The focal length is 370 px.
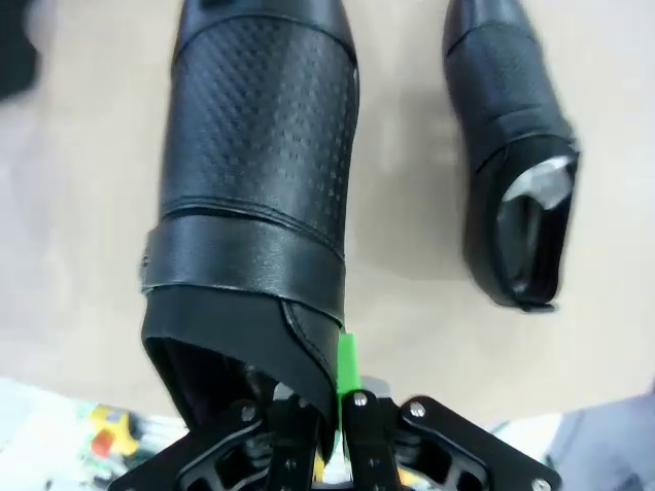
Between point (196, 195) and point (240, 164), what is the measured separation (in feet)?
0.05

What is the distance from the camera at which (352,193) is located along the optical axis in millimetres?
302

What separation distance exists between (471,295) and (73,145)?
1.339 ft

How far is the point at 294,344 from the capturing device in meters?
0.10

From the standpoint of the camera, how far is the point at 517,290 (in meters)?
0.23

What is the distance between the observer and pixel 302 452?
0.08 metres

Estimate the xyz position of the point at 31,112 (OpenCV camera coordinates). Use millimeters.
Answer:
(-315, -144, 289)

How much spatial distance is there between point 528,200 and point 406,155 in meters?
0.10

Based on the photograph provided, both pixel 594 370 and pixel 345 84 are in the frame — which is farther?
pixel 594 370

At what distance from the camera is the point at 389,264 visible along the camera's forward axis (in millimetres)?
317

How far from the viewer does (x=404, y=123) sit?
11.16 inches

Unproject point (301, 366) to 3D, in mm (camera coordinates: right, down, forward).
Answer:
(-7, 33, 97)

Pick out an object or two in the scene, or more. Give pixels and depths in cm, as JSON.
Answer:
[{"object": "shoe", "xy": [255, 152], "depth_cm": 10.3}]

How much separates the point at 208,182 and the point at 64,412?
0.72 m

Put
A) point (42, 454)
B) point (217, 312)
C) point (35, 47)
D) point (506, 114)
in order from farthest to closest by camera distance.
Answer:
point (42, 454), point (35, 47), point (506, 114), point (217, 312)

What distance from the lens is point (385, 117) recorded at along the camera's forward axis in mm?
283

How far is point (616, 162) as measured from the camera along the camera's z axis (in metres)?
0.28
